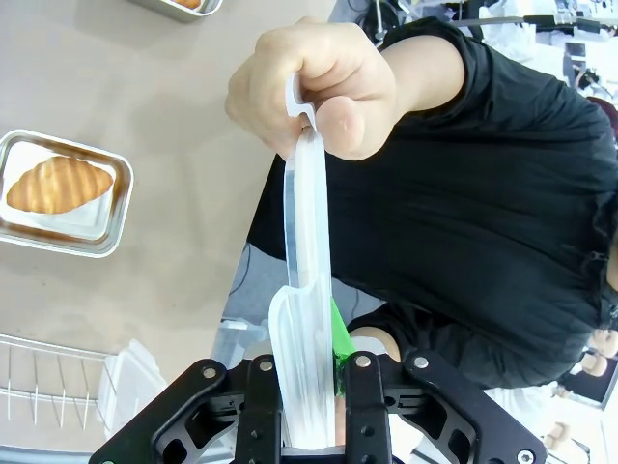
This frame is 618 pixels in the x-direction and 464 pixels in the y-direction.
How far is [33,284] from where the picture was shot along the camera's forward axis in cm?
36.4

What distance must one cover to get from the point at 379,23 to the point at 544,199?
5.785ft

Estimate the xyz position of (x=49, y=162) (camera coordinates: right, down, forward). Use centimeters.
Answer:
(-30.7, -8.9, 32.9)

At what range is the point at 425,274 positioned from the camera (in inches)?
18.14

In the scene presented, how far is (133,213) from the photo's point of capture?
449 millimetres

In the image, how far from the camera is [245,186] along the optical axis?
563mm

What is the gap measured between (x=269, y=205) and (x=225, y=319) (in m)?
1.123

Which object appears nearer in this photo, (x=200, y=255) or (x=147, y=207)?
(x=147, y=207)

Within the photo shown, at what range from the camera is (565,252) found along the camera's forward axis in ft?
1.171

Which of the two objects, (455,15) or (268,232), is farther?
(455,15)

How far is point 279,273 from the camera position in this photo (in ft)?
5.933

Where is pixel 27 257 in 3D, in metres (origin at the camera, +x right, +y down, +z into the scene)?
(-0.367, 0.025, 0.353)

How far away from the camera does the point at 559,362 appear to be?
14.39 inches

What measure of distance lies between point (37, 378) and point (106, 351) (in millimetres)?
127

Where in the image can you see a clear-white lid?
[306, 280]

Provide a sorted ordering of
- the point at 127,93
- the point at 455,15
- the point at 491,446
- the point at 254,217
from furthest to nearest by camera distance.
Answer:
the point at 455,15
the point at 254,217
the point at 127,93
the point at 491,446

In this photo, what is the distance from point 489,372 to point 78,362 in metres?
0.589

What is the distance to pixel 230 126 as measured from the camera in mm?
518
